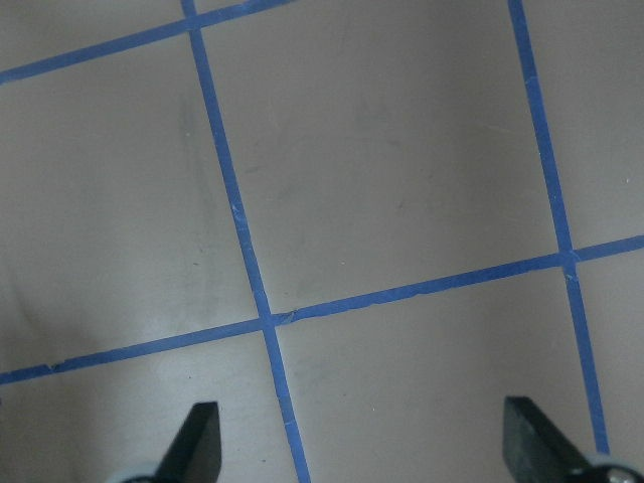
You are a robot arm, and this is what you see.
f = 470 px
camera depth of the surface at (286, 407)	38 centimeters
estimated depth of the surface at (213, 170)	37 centimeters
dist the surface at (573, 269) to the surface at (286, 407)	25 centimeters
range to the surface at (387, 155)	36 centimeters
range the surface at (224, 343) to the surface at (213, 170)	14 centimeters
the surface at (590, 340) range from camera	36 centimeters
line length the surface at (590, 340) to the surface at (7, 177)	49 centimeters
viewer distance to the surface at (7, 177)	38 centimeters
